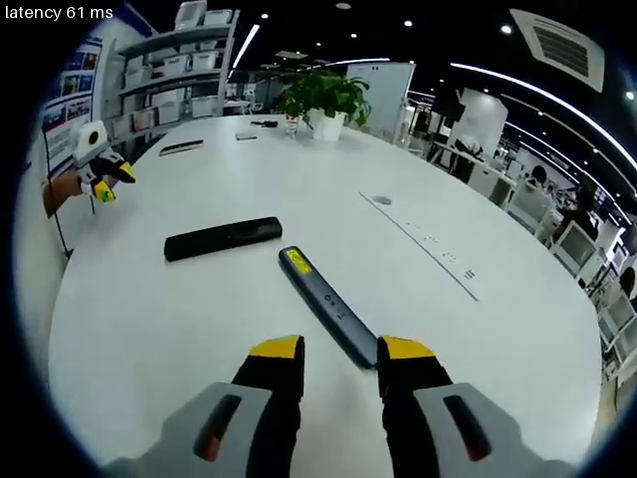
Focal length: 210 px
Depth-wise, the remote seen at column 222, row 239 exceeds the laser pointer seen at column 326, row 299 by 3 centimeters.
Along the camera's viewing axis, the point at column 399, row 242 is 30 centimeters out.
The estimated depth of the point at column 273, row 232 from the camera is 24 centimeters.
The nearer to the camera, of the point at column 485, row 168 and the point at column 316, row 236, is the point at column 316, row 236.
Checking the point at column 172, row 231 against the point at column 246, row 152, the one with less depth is the point at column 172, row 231.
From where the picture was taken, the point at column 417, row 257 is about 28 centimeters away.
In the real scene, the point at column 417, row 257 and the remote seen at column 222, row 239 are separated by 25 centimeters, point to point.
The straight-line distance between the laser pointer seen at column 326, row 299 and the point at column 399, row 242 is 16 centimeters.
